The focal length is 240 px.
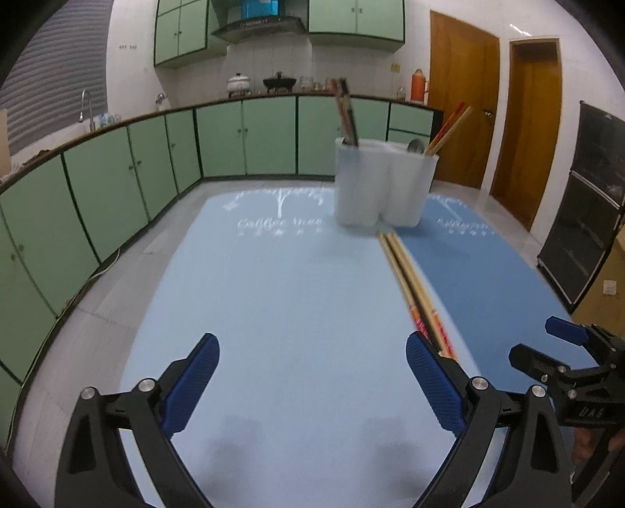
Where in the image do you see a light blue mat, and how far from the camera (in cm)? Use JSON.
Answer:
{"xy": [273, 312], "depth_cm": 22.6}

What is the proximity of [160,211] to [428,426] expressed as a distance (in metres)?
1.87

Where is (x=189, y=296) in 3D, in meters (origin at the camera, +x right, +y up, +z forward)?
(-0.136, -0.034, 0.238)

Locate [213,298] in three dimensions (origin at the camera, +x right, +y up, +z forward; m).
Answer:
(-0.105, -0.035, 0.237)

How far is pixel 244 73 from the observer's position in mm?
1791

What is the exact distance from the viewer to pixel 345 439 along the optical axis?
0.440ft

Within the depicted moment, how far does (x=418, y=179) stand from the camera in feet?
1.02

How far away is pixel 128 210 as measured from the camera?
1137mm

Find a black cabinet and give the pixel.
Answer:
(586, 203)

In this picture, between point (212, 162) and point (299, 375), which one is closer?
point (299, 375)

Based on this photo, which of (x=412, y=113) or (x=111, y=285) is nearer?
(x=111, y=285)

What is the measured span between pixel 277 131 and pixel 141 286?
1.55m

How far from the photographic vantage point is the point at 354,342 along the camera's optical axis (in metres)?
0.20

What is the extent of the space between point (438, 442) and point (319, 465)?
0.09m

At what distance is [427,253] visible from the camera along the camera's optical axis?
31.0 cm

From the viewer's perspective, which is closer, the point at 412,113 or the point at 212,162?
the point at 412,113

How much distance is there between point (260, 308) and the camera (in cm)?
22.9

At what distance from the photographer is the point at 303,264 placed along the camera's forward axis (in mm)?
285

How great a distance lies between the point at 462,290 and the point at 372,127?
5.966ft

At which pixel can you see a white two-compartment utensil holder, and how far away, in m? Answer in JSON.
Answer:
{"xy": [385, 183], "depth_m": 0.317}
